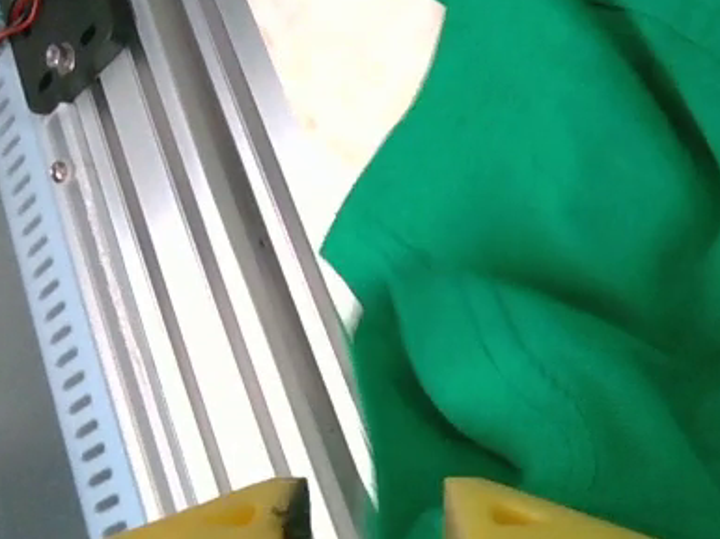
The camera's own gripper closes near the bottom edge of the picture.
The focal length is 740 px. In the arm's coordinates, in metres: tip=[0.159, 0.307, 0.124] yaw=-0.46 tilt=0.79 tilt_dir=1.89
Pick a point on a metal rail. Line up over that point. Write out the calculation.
Metal rail: at (196, 135)
Where the gripper would land: (597, 420)
Error right in the picture ≈ -0.156 m
Error up in the picture ≈ 0.089 m
Picture right, in the arm's axes = (cos(yaw), sin(yaw)) = (cos(-0.46), sin(-0.46)) = (0.896, -0.444)
Picture up, in the arm's axes = (-sin(yaw), cos(yaw)) = (0.444, 0.896)
Move = error right * picture right + error up * picture up = -0.156 * (0.896, -0.444) + 0.089 * (0.444, 0.896) = (-0.100, 0.149) m
Goal = tip + move = (0.159, 0.307) + (-0.100, 0.149) = (0.059, 0.456) m
Length of the move = sqrt((-0.100)^2 + 0.149^2) = 0.179 m
Lined up before moving (within 0.02 m)? 0.179 >= 0.02, so no
